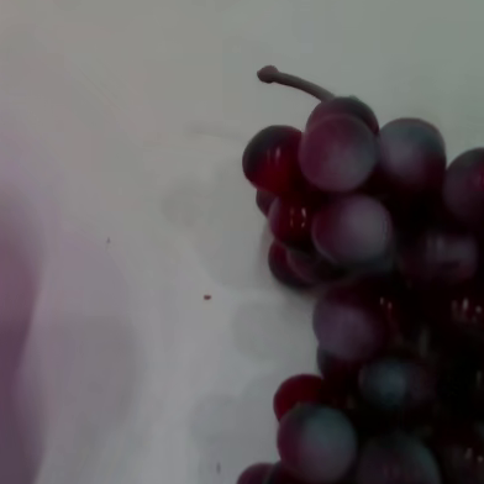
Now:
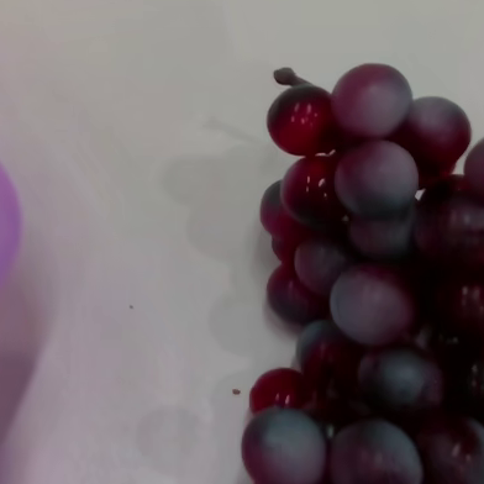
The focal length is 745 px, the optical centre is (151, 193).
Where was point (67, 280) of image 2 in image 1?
[45, 229]
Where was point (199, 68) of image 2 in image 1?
[134, 10]
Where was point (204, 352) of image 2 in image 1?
[170, 269]
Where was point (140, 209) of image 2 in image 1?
[98, 154]
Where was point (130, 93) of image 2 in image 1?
[75, 47]
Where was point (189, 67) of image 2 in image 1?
[125, 11]
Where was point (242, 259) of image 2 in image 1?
[194, 181]
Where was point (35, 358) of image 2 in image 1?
[28, 301]
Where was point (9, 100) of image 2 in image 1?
out of view
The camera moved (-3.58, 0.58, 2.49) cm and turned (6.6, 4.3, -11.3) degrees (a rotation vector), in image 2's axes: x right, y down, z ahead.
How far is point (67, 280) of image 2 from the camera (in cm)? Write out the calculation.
In image 1: (45, 229)
Lens distortion: small
Corrected for the turn = (45, 229) rotated by (-6.6, -4.3, 11.3) degrees = (-28, 289)
Disparity in x = -28 - 67 = -95 px
Pixels from centre = -28 - 151 = -179 px
Depth = (focal length · move right - pixels from centre · move ahead) / disparity = (745 · (-3.58) - (-179) · 2.49) / (-95) = (-2667.1 - (-445.71)) / (-95) = -2221.39 / (-95) = 23.4 cm
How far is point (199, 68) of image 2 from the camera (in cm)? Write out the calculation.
In image 1: (134, 10)
Lens distortion: small
Corrected for the turn = (134, 10) rotated by (-6.6, -4.3, 11.3) degrees = (106, 93)
Disparity in x = 106 - 199 = -93 px
Pixels from centre = 106 - 151 = -45 px
Depth = (focal length · move right - pixels from centre · move ahead) / disparity = (745 · (-3.58) - (-45) · 2.49) / (-93) = (-2667.1 - (-112.05)) / (-93) = -2555.05 / (-93) = 27.5 cm
